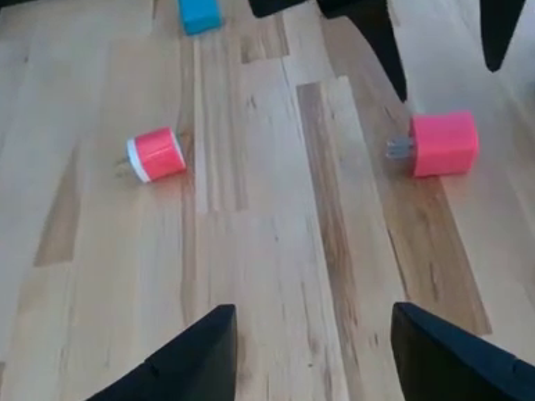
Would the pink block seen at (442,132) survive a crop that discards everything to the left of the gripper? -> Yes
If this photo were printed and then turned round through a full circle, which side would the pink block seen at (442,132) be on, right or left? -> Right
